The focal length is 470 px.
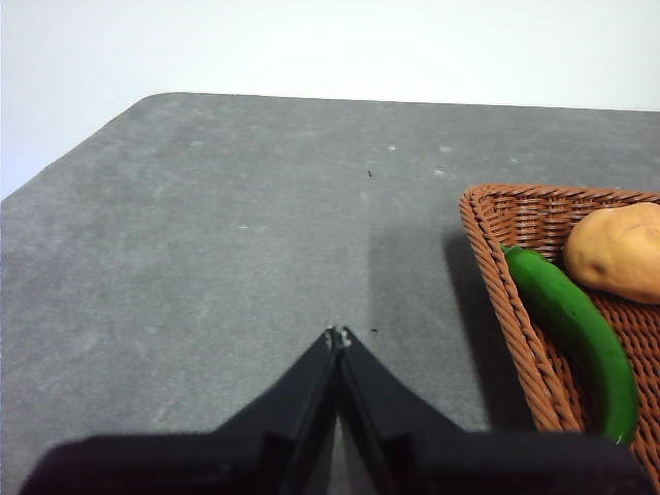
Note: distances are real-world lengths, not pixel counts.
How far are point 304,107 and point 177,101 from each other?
0.191 m

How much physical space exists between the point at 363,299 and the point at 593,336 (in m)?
0.145

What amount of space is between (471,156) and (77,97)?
0.609 m

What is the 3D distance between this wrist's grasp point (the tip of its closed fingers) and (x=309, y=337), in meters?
0.172

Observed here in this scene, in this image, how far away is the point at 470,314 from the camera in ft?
1.069

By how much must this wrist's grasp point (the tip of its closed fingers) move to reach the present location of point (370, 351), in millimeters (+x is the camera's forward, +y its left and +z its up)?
(160, -21, -38)

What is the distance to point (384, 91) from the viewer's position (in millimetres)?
739

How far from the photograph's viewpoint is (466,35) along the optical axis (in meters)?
0.693

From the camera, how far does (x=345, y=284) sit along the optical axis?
34.9 centimetres

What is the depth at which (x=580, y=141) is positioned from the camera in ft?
2.027

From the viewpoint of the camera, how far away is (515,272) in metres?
0.306

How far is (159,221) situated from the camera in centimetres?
41.5

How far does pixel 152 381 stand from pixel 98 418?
32 mm

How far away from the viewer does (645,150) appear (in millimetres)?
600

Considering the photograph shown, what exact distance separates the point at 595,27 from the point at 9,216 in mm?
774

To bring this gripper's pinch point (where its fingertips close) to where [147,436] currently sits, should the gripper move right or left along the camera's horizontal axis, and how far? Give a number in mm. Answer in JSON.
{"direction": "left", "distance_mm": 23}

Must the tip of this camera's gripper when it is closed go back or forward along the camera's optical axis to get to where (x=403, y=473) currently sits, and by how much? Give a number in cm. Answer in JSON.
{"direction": "back", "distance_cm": 7.3}

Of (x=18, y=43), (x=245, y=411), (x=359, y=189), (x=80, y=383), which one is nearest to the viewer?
(x=245, y=411)

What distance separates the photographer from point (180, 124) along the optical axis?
627mm

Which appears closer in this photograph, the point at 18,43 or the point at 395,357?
the point at 395,357

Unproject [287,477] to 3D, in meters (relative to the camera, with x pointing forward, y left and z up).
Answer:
(0.067, 0.007, -0.033)

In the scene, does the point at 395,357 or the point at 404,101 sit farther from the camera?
the point at 404,101

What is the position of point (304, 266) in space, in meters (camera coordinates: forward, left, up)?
(0.365, 0.026, -0.014)

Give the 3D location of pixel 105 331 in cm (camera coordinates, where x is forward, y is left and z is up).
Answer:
(29.9, 14.8, -5.3)

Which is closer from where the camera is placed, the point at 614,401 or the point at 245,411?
the point at 245,411

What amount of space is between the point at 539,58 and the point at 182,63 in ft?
1.774

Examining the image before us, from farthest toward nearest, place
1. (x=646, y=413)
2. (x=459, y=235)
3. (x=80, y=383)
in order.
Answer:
(x=459, y=235)
(x=80, y=383)
(x=646, y=413)
